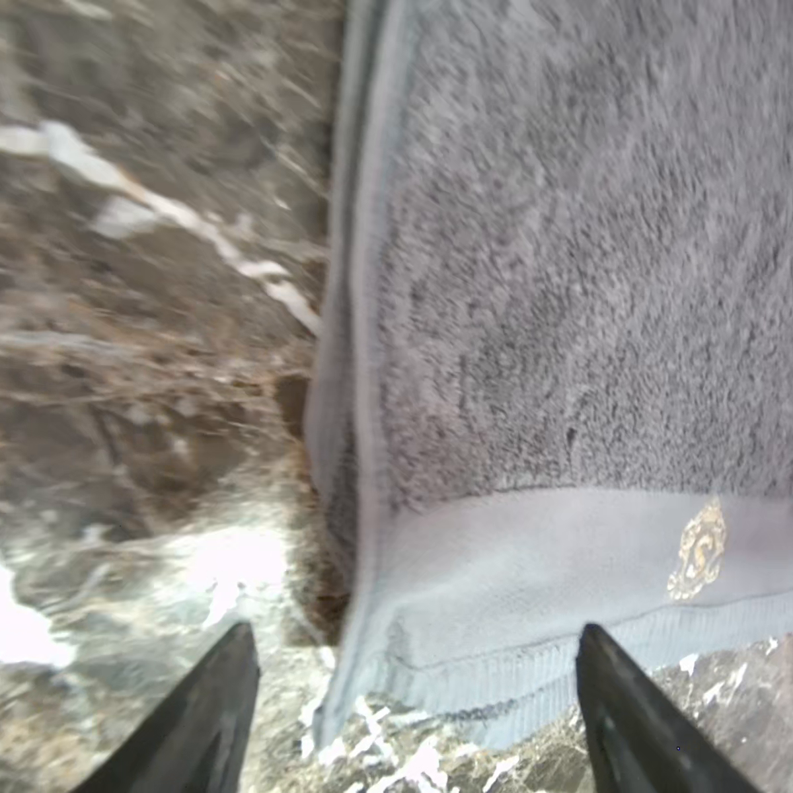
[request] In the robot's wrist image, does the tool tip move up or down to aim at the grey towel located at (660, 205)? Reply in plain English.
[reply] Up, in the image.
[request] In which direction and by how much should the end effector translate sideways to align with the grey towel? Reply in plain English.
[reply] Approximately 8 cm to the right.
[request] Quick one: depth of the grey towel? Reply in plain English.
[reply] About 14 cm.
